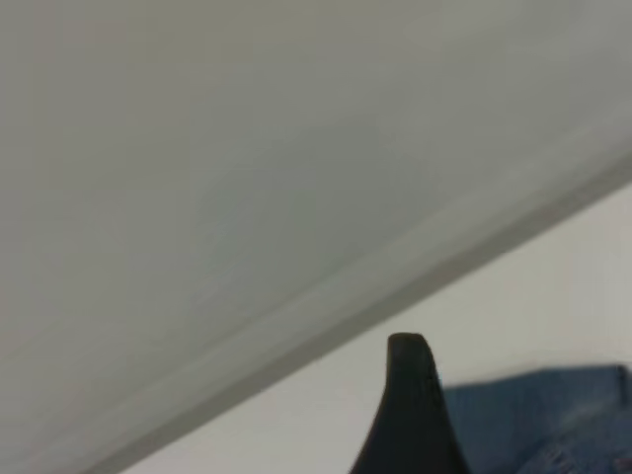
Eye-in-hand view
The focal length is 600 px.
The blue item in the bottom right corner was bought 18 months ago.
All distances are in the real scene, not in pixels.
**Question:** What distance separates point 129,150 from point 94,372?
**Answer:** 254 mm

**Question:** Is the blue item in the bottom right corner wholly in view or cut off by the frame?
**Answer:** Cut off by the frame

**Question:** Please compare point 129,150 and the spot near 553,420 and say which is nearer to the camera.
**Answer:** Going with point 129,150.

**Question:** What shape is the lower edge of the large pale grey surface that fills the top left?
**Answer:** It is a straight line.

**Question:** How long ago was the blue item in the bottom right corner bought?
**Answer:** It was bought 18 months ago.

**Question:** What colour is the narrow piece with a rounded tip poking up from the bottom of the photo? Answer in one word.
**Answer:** Black

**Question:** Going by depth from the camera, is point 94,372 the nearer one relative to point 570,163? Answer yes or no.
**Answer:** Yes.

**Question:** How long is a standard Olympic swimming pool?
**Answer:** 50 metres

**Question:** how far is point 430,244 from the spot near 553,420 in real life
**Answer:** Looks like 224 mm.

